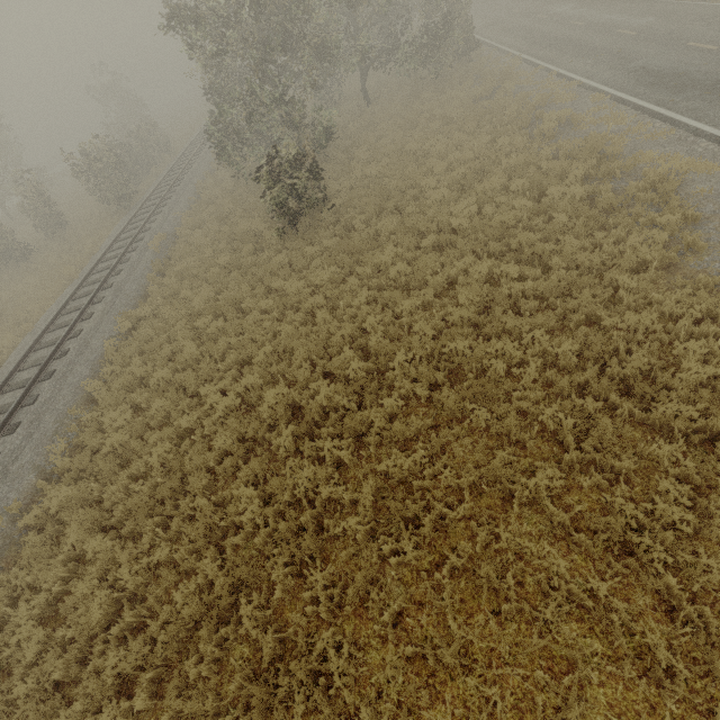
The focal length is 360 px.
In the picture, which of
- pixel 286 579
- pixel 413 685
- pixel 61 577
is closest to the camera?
pixel 413 685

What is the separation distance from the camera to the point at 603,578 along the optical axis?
4926 mm

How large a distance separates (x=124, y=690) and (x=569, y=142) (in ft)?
56.7

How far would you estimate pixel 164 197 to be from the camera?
22078 millimetres

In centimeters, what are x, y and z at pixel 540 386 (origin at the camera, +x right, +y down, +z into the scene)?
(346, 51, 689)

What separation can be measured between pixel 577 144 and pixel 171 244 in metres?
17.2

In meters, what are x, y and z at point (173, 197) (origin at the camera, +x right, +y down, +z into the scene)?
(-11.29, -9.86, 21.83)

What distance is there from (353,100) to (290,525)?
26846 millimetres

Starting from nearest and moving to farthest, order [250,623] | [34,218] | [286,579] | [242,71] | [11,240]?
[250,623] < [286,579] < [242,71] < [11,240] < [34,218]

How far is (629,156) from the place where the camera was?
33.3ft

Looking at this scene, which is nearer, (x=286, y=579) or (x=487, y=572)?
(x=487, y=572)

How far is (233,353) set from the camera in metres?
10.2

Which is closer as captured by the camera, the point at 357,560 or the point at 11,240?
the point at 357,560

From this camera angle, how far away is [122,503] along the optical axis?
8.11 metres

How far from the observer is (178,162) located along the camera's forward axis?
27.8 m

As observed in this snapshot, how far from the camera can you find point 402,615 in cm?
534

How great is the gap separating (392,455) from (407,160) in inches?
518

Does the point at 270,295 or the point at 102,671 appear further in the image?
the point at 270,295

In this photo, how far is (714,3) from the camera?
16500 millimetres

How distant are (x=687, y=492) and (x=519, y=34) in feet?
97.1

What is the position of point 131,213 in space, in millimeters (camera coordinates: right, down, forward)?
(-14646, -9392, 23031)

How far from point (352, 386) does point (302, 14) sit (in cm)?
1569

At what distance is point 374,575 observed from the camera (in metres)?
5.67
